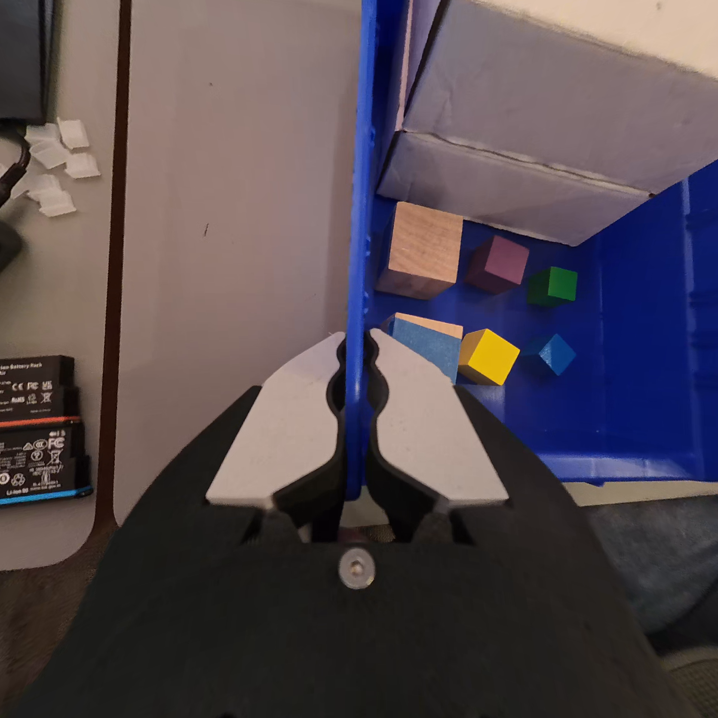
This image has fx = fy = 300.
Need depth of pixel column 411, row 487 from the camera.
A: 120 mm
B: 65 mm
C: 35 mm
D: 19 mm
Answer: B
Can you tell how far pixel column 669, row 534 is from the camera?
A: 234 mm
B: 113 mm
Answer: A
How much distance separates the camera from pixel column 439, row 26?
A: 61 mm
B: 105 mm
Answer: B
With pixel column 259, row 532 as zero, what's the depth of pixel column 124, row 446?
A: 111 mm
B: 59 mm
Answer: A
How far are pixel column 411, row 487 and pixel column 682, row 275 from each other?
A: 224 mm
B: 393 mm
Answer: A
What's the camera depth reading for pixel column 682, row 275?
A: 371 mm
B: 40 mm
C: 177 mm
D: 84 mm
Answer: C
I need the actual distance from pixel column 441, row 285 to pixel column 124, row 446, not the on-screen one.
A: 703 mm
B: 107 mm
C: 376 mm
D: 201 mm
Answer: D
